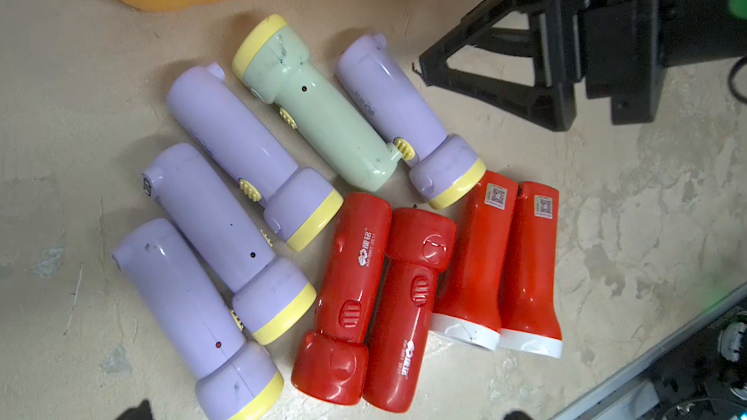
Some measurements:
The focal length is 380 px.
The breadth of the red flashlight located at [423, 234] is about 0.034 m.
